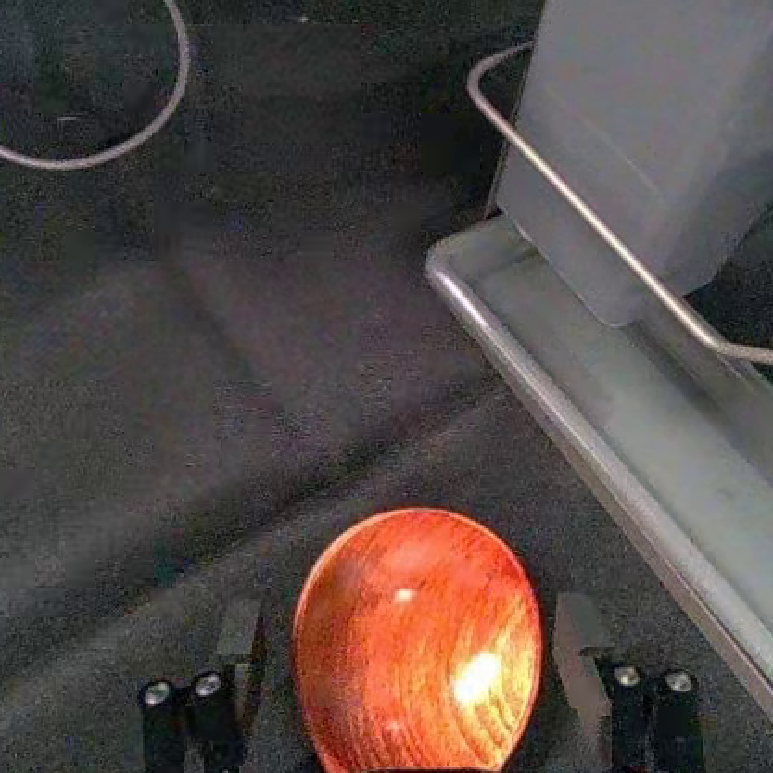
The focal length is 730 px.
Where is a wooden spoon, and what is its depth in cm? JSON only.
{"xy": [418, 614], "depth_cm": 18.3}
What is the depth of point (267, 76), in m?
0.331
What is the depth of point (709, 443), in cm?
22.9
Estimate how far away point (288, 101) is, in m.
0.323
